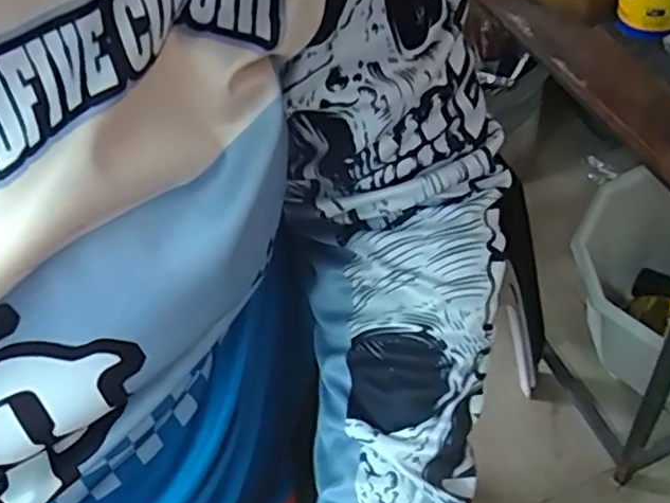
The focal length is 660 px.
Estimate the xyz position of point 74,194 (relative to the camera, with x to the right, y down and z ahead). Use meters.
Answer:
(-0.063, -0.013, 0.161)

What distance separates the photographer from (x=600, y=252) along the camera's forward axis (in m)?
1.256

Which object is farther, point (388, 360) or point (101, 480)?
point (388, 360)

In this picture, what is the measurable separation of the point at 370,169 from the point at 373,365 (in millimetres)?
87

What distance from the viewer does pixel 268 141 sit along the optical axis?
0.201 meters

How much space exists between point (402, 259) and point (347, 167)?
4.9 cm

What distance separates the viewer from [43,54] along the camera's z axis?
15.7cm

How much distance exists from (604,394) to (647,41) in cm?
76.0

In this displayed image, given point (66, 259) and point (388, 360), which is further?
point (388, 360)

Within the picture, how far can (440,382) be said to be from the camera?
11.58 inches

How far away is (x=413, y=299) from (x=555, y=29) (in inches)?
19.51

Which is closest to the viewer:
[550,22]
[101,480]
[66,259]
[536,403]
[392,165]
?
[66,259]

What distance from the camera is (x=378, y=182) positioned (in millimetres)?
289

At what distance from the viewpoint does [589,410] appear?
1.109m

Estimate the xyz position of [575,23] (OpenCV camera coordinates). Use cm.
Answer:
(24.0, -22.5, 67.9)

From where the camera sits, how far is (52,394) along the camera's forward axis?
188 millimetres

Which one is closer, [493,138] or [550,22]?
[493,138]

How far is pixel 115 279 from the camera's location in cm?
18.3

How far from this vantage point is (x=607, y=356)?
45.75 inches

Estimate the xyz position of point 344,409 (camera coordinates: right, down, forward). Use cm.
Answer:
(0.4, 7.3, 29.8)

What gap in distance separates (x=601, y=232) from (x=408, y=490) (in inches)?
42.74

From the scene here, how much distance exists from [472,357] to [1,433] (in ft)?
0.639

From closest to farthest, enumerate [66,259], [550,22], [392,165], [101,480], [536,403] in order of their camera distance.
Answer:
[66,259] → [101,480] → [392,165] → [550,22] → [536,403]
